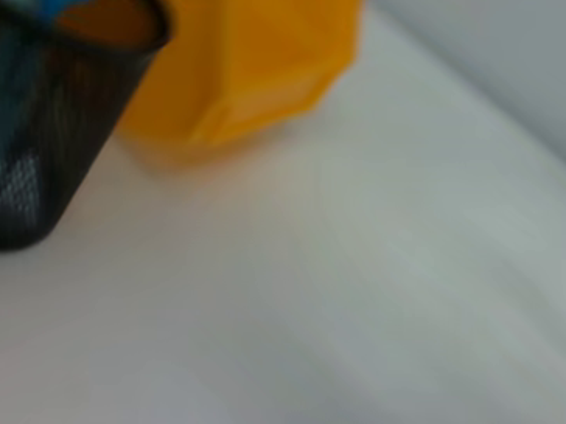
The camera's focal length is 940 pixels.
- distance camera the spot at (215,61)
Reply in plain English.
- The spot at (215,61) lies at roughly 41.4 cm from the camera.
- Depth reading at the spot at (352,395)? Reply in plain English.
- From where the picture was taken, the spot at (352,395) is about 41.3 cm away.
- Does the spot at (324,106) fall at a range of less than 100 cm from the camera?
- yes
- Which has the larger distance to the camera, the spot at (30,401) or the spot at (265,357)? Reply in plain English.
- Of the spot at (30,401) and the spot at (265,357), the more remote from the camera is the spot at (265,357).
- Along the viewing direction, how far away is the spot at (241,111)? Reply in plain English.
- Measured from the camera, the spot at (241,111) is 44.9 cm away.
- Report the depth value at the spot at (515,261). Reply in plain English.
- Seen from the camera, the spot at (515,261) lies at a depth of 60.0 cm.
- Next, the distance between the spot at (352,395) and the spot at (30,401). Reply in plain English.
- The spot at (30,401) lies at a distance from the spot at (352,395) of about 14.9 cm.
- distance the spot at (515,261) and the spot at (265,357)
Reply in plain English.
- The segment joining the spot at (515,261) and the spot at (265,357) has a length of 25.4 cm.
